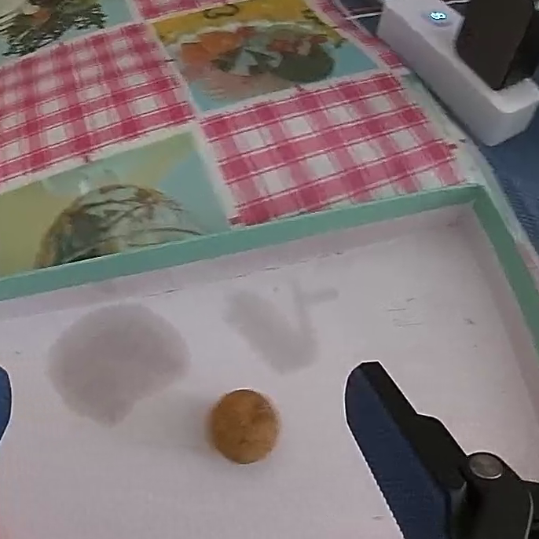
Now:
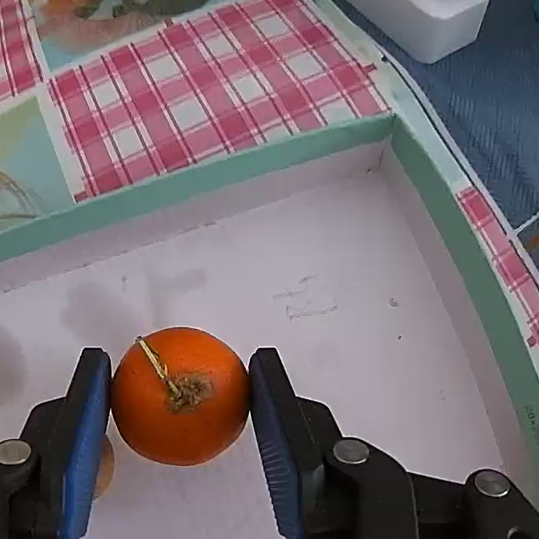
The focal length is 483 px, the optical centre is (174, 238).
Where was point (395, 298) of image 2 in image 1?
[469, 318]
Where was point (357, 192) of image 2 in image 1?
[443, 240]
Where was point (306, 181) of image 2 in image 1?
[411, 228]
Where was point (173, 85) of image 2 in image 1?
[307, 141]
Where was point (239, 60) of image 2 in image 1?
[357, 128]
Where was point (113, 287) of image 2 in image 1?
[265, 295]
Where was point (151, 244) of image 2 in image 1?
[295, 264]
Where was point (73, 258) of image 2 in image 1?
[235, 269]
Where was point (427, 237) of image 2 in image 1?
[493, 275]
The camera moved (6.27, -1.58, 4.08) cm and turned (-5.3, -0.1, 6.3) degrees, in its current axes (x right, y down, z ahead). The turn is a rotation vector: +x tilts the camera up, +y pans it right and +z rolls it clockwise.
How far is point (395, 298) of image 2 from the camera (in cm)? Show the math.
In image 1: (469, 318)
Lens distortion: too large to triangulate
Estimated depth ≈ 14.7 cm
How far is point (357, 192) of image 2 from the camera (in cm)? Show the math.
In image 1: (443, 240)
Lens distortion: too large to triangulate
Estimated depth ≈ 16.4 cm
